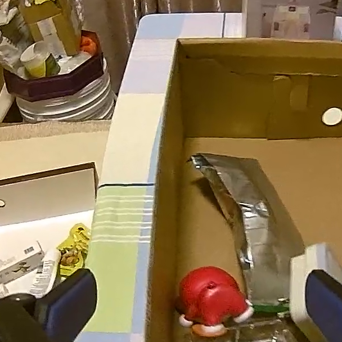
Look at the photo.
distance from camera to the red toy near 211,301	274 millimetres
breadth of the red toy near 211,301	46 millimetres
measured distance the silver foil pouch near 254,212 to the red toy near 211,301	88 millimetres
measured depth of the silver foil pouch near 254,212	332 millimetres
